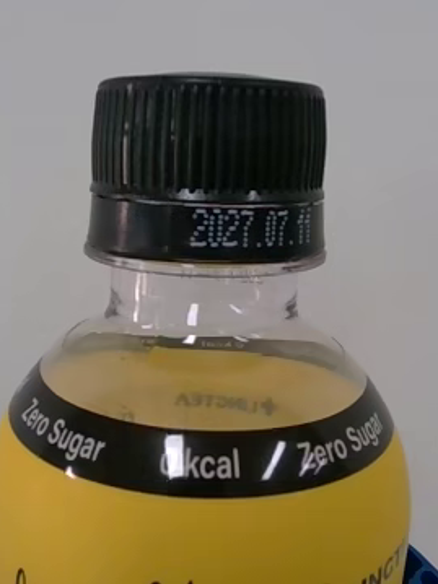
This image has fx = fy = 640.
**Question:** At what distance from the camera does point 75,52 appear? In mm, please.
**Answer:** 212

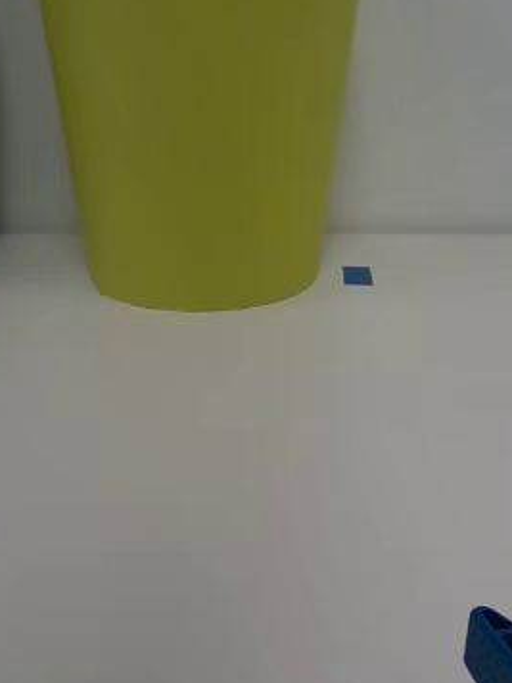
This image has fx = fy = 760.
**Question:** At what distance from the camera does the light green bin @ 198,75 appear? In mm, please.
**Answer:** 405

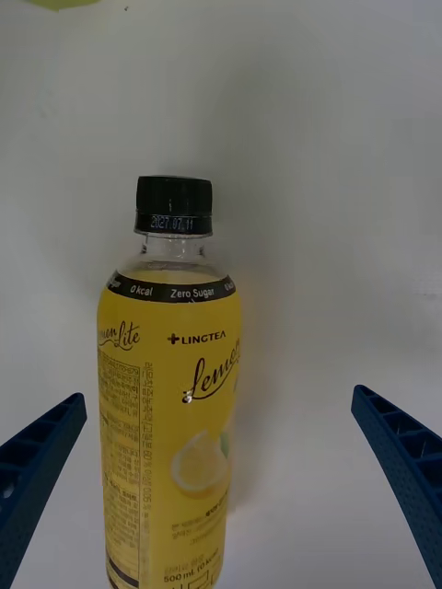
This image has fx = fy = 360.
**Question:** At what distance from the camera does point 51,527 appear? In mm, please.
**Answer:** 290

